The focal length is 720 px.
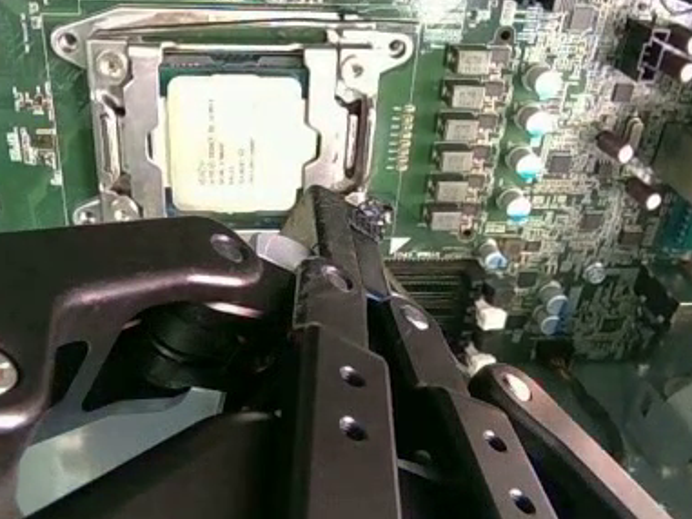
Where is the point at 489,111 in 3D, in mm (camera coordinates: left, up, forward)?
(-44, 46, 227)

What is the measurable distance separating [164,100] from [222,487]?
0.495 feet

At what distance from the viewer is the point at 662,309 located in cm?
25.6

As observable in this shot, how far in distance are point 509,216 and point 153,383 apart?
6.31 inches

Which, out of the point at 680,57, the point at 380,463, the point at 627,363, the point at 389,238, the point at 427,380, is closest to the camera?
the point at 380,463

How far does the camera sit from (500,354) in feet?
0.92

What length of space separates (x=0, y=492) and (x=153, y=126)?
0.500ft

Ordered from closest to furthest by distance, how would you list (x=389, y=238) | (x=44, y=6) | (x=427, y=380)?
(x=427, y=380) → (x=44, y=6) → (x=389, y=238)

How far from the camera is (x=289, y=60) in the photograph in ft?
0.68

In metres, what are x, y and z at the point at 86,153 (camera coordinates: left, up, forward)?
(0.080, 0.033, 0.215)

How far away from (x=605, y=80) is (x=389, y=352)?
5.96 inches

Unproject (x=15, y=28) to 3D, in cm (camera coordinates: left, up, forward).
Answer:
(9.2, 6.5, 19.3)

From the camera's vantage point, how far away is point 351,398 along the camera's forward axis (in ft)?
0.29

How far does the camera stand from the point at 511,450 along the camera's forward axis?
9.6cm

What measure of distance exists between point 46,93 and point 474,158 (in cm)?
13.3

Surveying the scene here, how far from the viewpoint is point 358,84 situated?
21.2cm

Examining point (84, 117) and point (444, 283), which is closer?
point (84, 117)

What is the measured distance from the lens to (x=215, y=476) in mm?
77

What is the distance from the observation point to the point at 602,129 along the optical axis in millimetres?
237

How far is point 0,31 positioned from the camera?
0.19 m

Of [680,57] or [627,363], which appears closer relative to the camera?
[680,57]

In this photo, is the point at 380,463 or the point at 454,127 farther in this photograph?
the point at 454,127

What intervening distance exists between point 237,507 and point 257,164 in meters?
0.15
